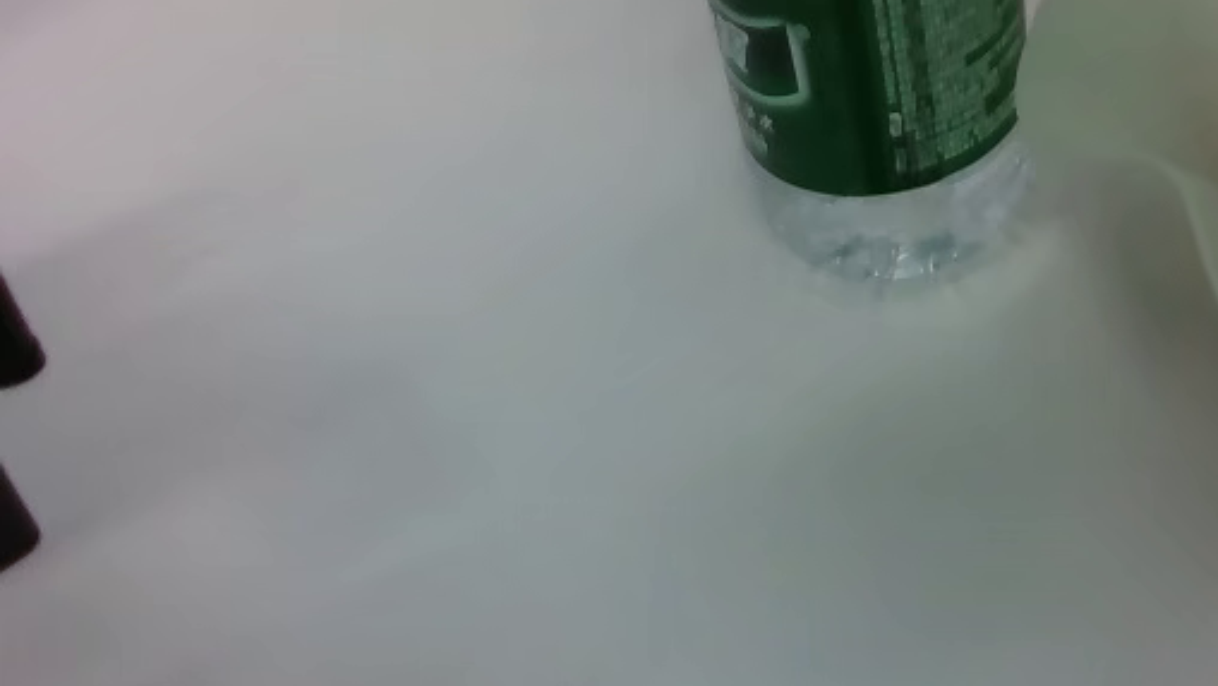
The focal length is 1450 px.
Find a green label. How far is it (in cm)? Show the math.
Pixel: (871, 53)
Edge pixels: (728, 68), (1022, 24)
Apparent span = sqrt((1022 - 728)^2 + (68 - 24)^2) = 297 px
Real span: about 5.4 cm
Depth = focal length * real span / apparent span = 1450 * 5.4 / 297 = 26.4 cm
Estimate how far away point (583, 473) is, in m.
0.283
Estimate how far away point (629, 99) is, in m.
0.359
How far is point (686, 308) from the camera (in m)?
0.308
